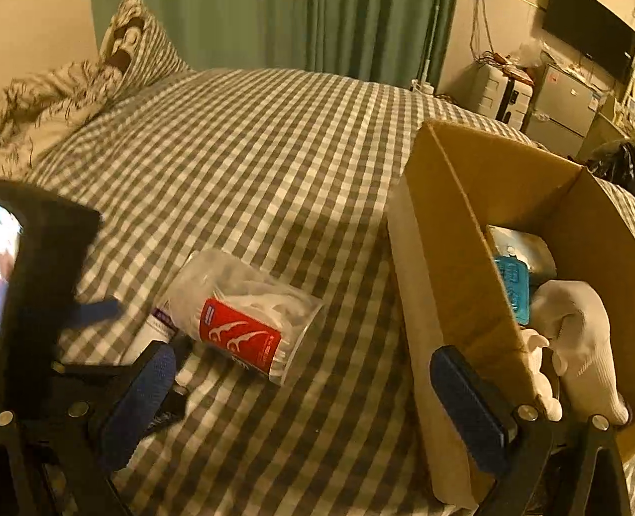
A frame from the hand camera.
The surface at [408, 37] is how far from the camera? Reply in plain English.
The surface at [408, 37] lies at roughly 155.8 cm from the camera.
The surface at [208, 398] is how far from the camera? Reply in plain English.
The surface at [208, 398] lies at roughly 17.6 cm from the camera.
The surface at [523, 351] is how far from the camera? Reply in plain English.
The surface at [523, 351] lies at roughly 8.5 cm from the camera.
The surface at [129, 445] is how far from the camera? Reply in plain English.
The surface at [129, 445] lies at roughly 6.4 cm from the camera.
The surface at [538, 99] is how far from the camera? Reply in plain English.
The surface at [538, 99] lies at roughly 115.3 cm from the camera.
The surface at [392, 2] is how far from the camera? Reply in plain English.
The surface at [392, 2] lies at roughly 137.3 cm from the camera.
